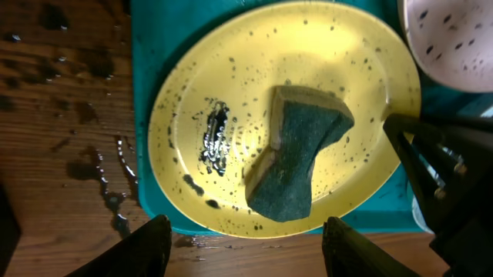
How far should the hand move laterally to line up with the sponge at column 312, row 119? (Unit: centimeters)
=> Right by 3.9 centimeters.
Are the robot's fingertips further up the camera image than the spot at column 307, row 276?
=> Yes.
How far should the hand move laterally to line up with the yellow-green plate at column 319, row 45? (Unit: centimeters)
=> Right by 4.4 centimeters.
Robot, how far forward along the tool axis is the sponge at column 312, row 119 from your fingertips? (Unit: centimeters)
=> 6.8 centimeters.
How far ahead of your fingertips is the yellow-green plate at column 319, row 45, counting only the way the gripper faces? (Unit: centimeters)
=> 9.0 centimeters.
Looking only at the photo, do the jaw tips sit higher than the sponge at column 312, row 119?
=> No.
